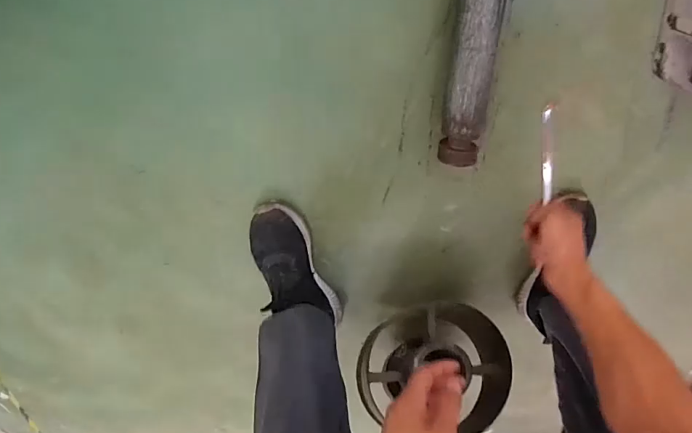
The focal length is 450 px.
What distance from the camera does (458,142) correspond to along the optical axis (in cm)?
63.5

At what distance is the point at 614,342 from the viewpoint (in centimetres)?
36.0

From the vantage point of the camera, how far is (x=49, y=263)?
94.5cm

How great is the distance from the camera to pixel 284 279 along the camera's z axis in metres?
0.733

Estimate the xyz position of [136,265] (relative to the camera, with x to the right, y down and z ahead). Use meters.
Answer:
(-0.450, 0.092, 0.873)

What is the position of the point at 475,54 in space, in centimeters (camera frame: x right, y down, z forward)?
(16.2, -21.5, 54.2)

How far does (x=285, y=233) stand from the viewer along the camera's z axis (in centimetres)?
74.3

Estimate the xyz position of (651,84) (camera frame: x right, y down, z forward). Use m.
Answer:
(0.505, -0.242, 0.608)

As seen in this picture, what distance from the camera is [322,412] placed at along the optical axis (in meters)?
0.539

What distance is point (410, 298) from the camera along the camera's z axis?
0.860m

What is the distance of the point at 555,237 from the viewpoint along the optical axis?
1.588ft

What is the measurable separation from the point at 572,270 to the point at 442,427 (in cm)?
23.6

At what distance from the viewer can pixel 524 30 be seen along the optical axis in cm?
59.5
